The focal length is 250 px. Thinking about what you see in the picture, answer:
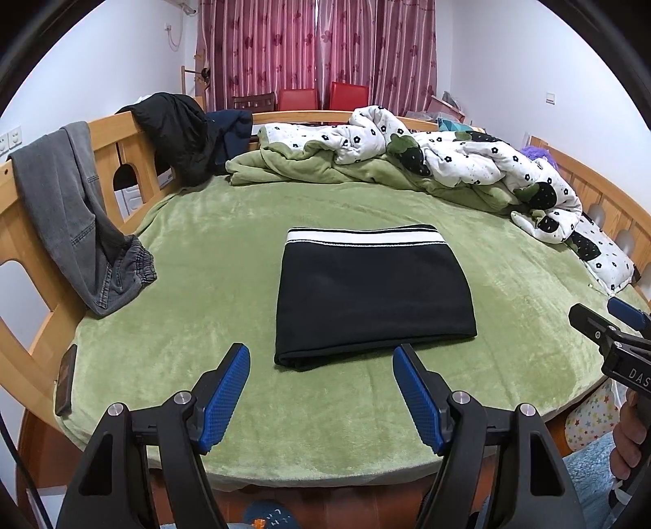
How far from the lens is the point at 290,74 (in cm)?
175.1

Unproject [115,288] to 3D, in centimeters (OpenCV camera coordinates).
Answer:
(-46.9, 1.4, 43.1)

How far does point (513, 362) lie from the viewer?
324 millimetres

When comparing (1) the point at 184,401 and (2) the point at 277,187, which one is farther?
(2) the point at 277,187

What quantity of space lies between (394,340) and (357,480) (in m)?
0.202

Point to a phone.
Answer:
(66, 379)

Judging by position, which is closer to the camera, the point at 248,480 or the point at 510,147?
the point at 248,480

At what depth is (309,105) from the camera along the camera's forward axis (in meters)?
1.856

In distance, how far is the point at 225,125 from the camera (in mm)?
892

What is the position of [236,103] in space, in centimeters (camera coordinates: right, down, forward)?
(-81.4, -171.9, 186.5)

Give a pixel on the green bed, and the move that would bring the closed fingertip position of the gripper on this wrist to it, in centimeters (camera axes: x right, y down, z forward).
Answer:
[212,261], offset (-24.2, -8.3, 39.1)

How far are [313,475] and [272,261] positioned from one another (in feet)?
1.328

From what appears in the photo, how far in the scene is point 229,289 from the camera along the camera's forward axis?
0.453m

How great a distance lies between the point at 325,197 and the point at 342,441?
69.2 cm

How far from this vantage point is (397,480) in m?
0.249

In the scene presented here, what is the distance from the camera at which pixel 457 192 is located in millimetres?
806

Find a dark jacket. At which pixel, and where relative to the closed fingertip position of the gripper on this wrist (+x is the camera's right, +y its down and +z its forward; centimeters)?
(175,134), offset (-50.8, -55.1, 52.5)

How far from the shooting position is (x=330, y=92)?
6.038 ft

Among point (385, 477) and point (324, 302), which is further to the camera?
point (324, 302)

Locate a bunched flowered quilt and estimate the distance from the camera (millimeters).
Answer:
(456,163), 707 millimeters

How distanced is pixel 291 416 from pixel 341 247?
311mm
